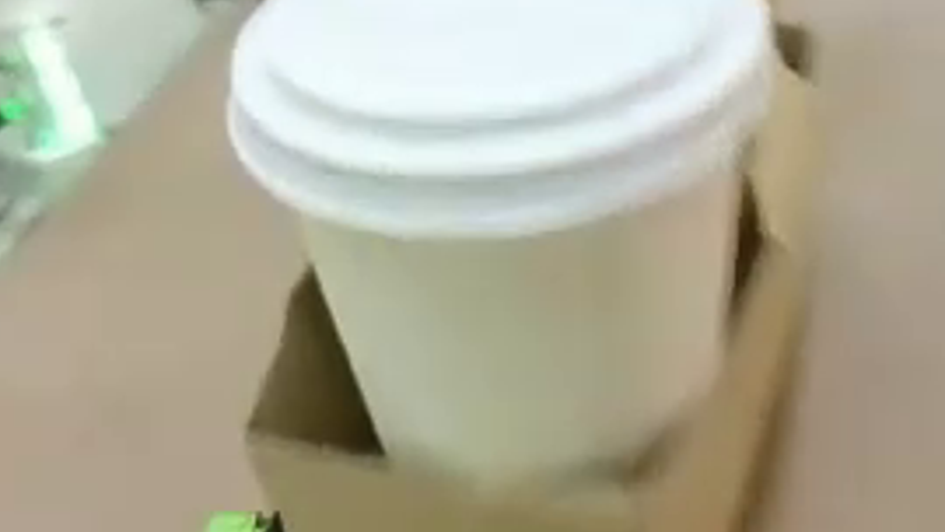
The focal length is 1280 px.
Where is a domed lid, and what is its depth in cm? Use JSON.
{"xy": [523, 50], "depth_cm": 18.3}
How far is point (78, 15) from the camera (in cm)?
70.7
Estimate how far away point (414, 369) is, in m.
0.215
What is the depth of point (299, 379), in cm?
25.7
